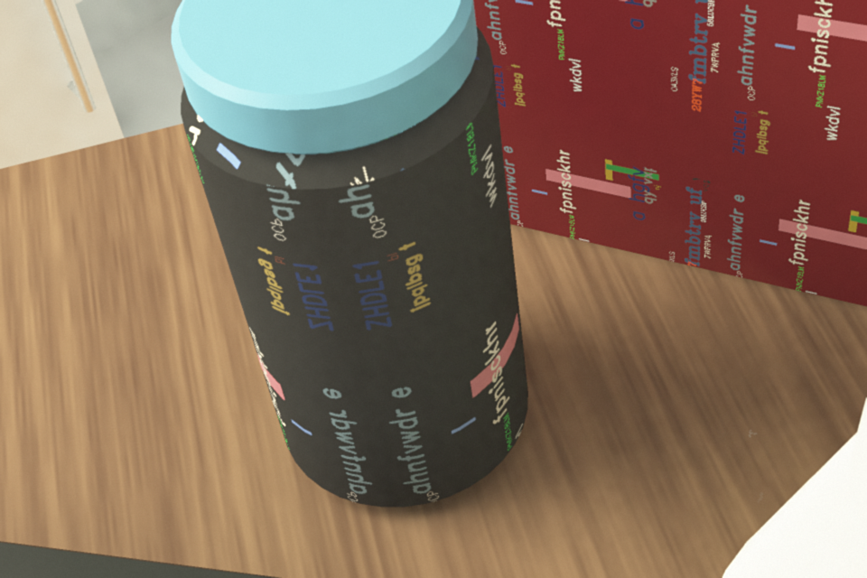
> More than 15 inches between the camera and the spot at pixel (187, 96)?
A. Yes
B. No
B
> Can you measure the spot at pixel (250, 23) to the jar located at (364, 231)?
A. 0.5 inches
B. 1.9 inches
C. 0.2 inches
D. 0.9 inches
B
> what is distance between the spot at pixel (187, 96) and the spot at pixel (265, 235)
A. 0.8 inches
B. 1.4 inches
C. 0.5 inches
B
